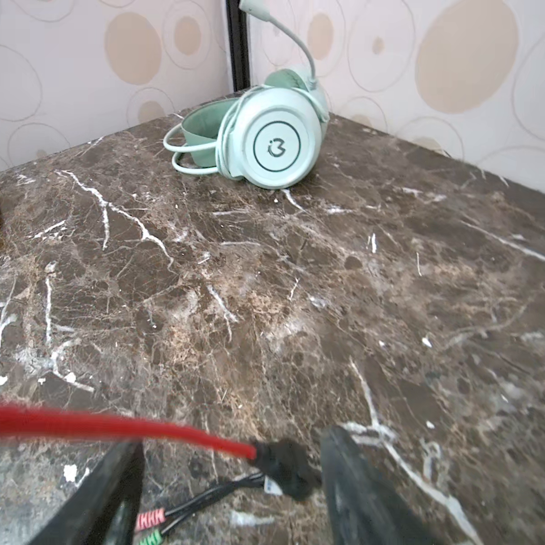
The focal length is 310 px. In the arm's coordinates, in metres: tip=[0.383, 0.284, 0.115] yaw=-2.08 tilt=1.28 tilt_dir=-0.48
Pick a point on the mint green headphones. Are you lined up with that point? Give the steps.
Mint green headphones: at (253, 137)
Where the gripper would land if lowered vertically: (247, 515)
Offset right in the image ≈ 0.023 m
Offset up in the image ≈ 0.296 m
Image right, in the arm's axes = (cos(yaw), sin(yaw)) = (cos(-2.08), sin(-2.08)) = (-0.487, -0.873)
Image up, in the arm's axes = (-sin(yaw), cos(yaw)) = (0.873, -0.487)
Move = offset right * image right + offset up * image up = 0.023 * (-0.487, -0.873) + 0.296 * (0.873, -0.487) = (0.247, -0.164) m
New position = tip + move = (0.383, 0.284) + (0.247, -0.164) = (0.630, 0.120) m
Distance to move = sqrt(0.247^2 + (-0.164)^2) = 0.296 m
Lined up (within 0.02 m)? 0.296 >= 0.02, so no
